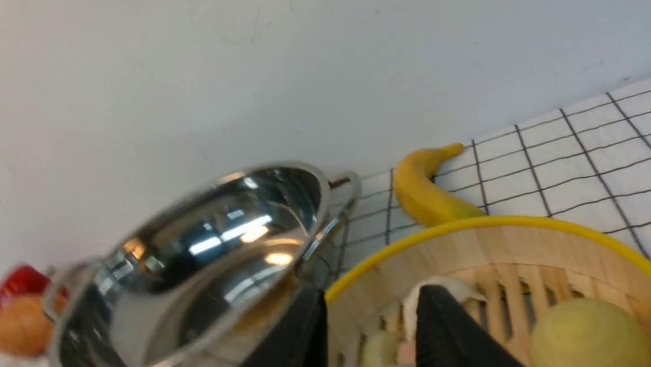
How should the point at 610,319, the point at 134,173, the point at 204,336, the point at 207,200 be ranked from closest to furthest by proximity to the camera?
the point at 610,319
the point at 204,336
the point at 207,200
the point at 134,173

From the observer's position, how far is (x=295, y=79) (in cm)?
56.9

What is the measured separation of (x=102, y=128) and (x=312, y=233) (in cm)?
35.1

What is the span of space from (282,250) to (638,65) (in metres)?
0.409

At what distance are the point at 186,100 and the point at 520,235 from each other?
15.96 inches

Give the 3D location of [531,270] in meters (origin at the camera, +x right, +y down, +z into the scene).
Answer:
(0.136, 0.058, 0.337)

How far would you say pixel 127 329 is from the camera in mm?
519

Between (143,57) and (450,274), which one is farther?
(143,57)

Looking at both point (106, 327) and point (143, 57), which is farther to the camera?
point (143, 57)

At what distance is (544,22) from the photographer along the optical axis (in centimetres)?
50.5

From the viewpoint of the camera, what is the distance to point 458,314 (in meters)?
0.097

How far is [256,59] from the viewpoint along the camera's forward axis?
0.565 metres

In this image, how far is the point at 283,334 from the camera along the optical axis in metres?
0.093

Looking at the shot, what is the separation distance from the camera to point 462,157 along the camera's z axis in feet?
1.807

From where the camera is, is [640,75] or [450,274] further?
[640,75]

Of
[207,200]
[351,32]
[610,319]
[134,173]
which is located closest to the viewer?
[610,319]

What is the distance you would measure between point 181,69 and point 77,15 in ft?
0.384

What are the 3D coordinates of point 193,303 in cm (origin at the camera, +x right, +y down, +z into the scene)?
(-13.7, 12.5, 54.9)

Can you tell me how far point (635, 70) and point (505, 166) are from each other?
0.170 metres

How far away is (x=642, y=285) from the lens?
10.22 inches

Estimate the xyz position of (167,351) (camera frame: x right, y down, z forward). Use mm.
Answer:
(-148, 157, 495)

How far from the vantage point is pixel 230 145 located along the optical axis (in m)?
0.616

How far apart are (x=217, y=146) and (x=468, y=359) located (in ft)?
1.843
